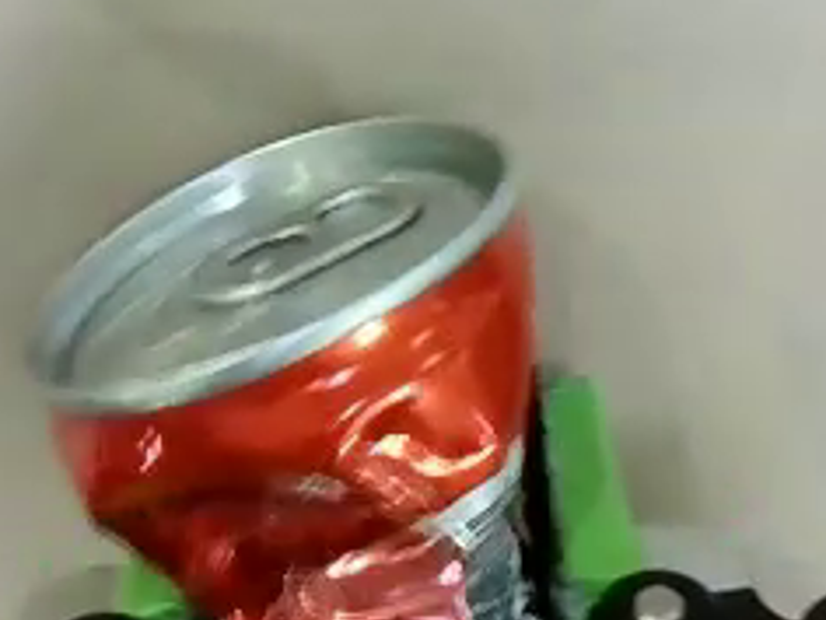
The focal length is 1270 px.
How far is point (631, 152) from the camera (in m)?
0.15
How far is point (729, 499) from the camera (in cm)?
16.5
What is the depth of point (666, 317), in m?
0.16
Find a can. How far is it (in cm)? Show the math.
Location: (281, 362)
Opposite edges: (117, 534), (518, 502)
Span in pixels = sqrt((518 - 117)**2 + (534 - 502)**2) = 402 px
Real span ~ 4.0 cm
Distance = focal length * real span / span in pixels = 1270 * 4.0 / 402 = 12.6 cm
